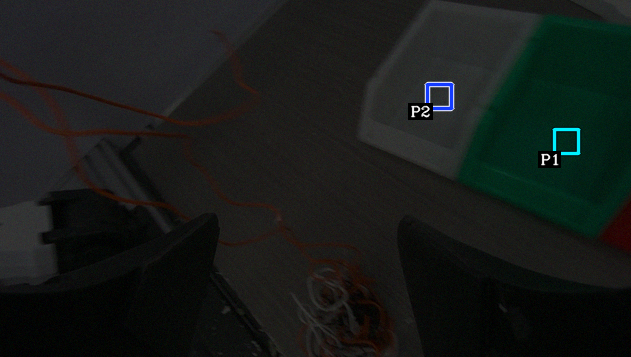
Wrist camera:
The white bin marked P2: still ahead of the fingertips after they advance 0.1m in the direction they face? yes
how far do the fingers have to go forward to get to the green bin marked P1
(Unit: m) 0.164
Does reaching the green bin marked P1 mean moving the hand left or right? right
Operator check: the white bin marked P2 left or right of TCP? right
